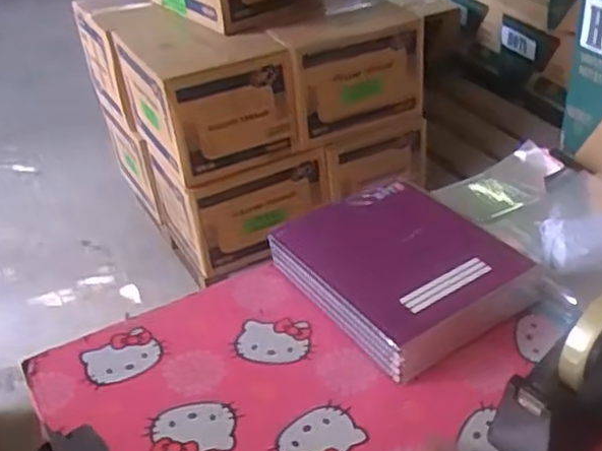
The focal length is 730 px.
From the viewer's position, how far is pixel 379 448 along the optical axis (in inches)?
26.76

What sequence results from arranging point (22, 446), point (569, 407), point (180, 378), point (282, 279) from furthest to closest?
point (22, 446), point (282, 279), point (180, 378), point (569, 407)

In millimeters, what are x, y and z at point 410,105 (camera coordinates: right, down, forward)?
(355, -385, 2341)

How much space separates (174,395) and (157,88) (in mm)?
1344

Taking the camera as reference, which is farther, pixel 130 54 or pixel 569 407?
pixel 130 54

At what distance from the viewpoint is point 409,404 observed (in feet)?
2.367

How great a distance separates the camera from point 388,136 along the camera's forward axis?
233.3 cm

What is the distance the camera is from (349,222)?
90.0cm

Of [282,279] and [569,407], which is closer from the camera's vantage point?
[569,407]

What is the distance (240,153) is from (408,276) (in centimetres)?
135.4

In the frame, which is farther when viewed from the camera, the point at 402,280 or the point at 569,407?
the point at 402,280

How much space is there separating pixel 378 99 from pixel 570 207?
129.8 centimetres

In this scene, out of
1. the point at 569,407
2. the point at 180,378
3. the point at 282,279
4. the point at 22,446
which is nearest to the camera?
the point at 569,407

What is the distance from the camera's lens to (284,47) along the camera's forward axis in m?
2.058

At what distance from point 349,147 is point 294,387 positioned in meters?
1.566

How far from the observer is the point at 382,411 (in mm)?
719

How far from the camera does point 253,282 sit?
0.888m

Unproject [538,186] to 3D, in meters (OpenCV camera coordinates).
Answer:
(0.348, -0.058, 1.033)

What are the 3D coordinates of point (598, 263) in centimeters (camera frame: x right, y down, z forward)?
(35.2, 4.5, 82.2)

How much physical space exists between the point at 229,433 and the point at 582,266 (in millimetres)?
444

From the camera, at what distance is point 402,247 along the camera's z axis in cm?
83.6

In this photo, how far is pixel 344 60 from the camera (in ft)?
7.084

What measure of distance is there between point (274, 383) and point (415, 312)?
16.8cm
